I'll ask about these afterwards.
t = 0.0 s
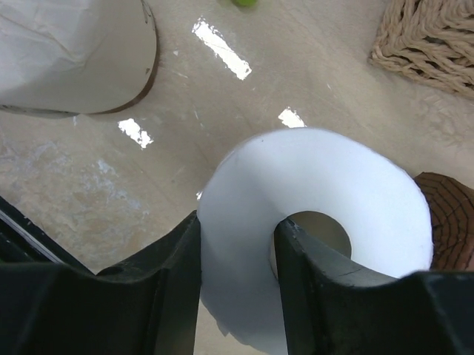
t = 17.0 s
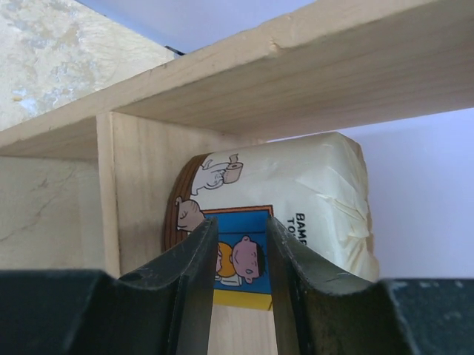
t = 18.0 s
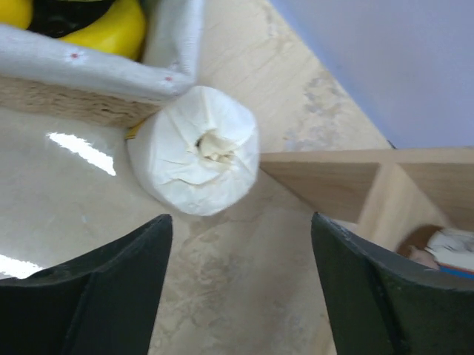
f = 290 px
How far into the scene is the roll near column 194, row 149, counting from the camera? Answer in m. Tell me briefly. 0.247 m.
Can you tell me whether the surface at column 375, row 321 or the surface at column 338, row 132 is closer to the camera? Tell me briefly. The surface at column 375, row 321, it seems.
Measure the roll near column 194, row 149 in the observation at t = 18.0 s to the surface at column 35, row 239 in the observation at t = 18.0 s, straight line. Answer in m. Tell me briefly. About 0.190 m, straight-line.
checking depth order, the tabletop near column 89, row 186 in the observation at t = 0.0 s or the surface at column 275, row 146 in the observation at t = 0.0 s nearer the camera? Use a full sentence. The surface at column 275, row 146 in the observation at t = 0.0 s is nearer.
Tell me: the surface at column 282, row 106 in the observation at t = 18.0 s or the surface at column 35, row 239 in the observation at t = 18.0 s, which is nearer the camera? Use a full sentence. The surface at column 35, row 239 in the observation at t = 18.0 s is closer.
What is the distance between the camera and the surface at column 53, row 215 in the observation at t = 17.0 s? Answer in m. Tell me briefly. About 0.335 m.
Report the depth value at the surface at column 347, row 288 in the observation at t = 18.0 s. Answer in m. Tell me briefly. Close to 0.096 m.
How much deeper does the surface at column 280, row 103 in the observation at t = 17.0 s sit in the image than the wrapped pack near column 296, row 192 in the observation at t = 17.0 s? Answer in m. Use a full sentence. The surface at column 280, row 103 in the observation at t = 17.0 s is farther by 0.029 m.
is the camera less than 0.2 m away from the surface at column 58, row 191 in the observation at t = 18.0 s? No.
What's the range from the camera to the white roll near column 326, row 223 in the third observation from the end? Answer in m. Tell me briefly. Its depth is about 0.126 m.
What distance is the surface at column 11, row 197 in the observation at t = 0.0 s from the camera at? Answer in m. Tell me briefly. About 0.240 m from the camera.
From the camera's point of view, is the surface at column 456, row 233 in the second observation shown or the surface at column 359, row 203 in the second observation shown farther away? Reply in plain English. Looks like the surface at column 456, row 233 in the second observation shown.
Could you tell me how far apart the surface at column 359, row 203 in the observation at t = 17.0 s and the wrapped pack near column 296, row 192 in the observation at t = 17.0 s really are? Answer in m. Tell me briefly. roughly 0.040 m
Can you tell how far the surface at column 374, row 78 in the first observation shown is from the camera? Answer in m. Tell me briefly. Estimated at 0.225 m.
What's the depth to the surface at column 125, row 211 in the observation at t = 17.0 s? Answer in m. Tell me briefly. That's 0.173 m.
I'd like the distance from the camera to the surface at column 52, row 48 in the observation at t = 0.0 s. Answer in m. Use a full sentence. The camera is 0.118 m from the surface at column 52, row 48 in the observation at t = 0.0 s.
